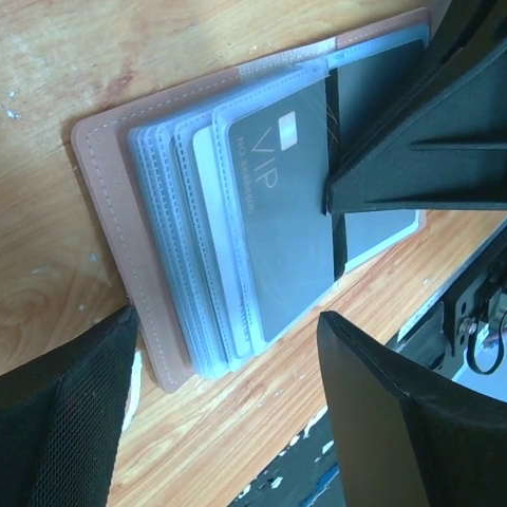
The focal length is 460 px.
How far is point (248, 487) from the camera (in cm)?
24.3
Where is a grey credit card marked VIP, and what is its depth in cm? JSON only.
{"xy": [278, 136], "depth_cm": 15.2}
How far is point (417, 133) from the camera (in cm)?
16.5
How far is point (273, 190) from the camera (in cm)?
15.6
